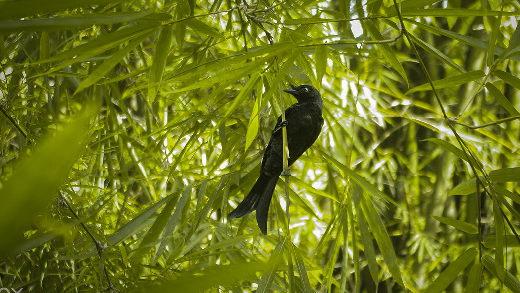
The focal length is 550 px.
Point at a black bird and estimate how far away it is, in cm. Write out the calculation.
Pixel: (273, 155)
Endpoints: (243, 215), (314, 88)
Apparent size = sqrt((314 - 243)**2 + (215 - 88)**2) = 145 px
Physical size ~ 24.7 cm
Distance from the camera = focal length * physical size / apparent size = 550 * 24.7 / 145 = 93.7 cm
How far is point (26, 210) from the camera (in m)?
0.321
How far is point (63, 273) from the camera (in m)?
1.310
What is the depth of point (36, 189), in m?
0.321
